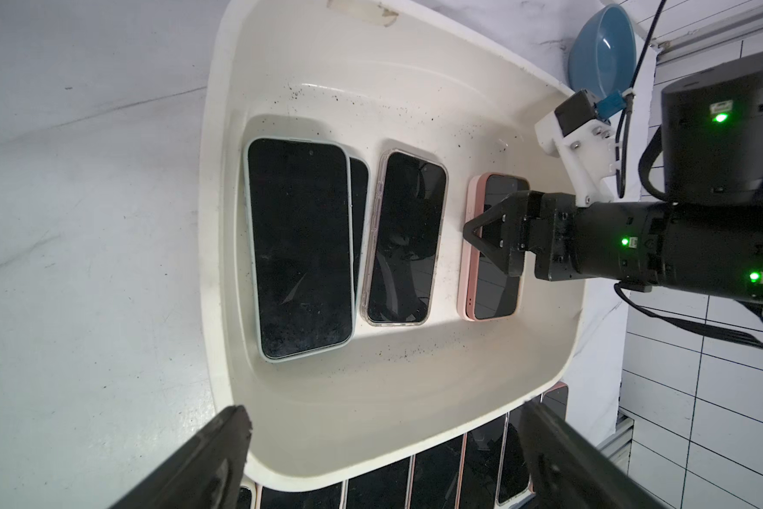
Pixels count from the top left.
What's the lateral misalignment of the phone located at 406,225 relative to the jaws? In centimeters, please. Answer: right 3.2 cm
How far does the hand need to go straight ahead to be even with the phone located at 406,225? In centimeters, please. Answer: 18.9 cm
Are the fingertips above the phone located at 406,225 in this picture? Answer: no
